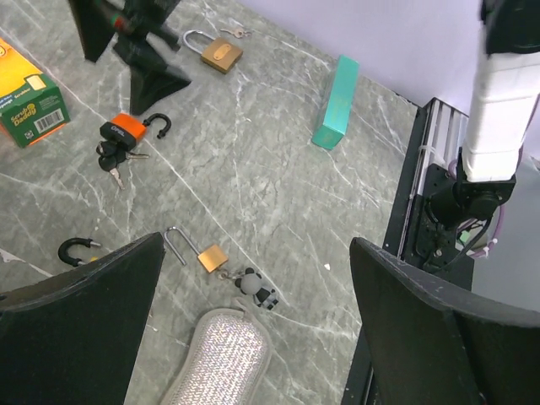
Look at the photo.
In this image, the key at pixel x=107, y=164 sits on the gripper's left.
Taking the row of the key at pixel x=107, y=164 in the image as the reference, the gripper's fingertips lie below it.
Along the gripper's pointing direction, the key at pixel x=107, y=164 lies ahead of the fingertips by 230 millimeters.
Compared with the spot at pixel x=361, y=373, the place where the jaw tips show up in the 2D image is higher.
